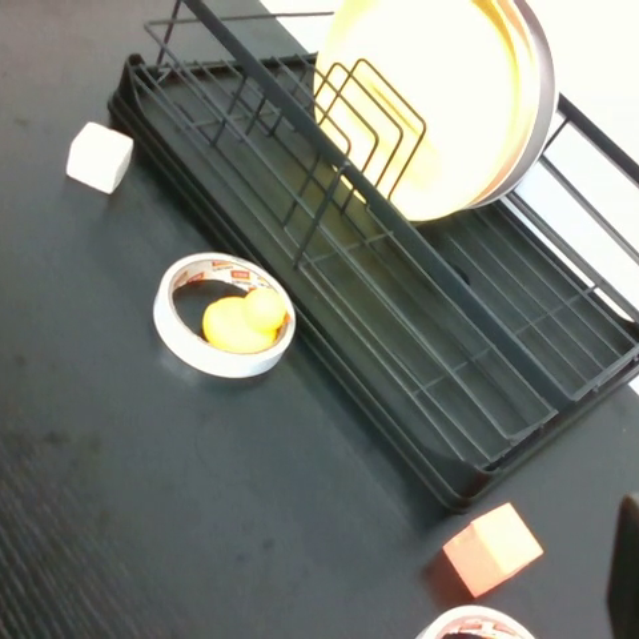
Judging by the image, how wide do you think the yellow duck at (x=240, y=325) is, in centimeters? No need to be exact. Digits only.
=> 5
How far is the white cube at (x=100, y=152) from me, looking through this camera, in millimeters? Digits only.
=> 561
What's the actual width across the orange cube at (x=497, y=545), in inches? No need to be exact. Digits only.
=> 2
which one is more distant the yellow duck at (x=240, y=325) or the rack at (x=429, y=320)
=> rack
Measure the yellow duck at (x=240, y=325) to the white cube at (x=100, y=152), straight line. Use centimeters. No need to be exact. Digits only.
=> 16
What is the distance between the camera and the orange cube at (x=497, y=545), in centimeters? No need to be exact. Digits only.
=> 49
